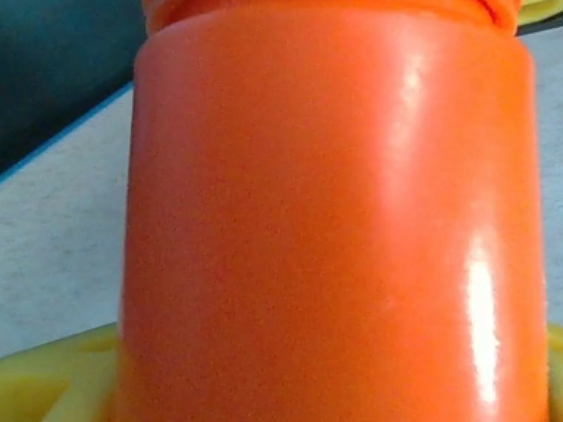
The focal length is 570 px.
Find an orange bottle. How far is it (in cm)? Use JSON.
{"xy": [334, 315], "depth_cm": 5.2}
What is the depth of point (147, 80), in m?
0.06
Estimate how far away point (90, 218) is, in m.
0.43
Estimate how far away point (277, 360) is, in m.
0.05
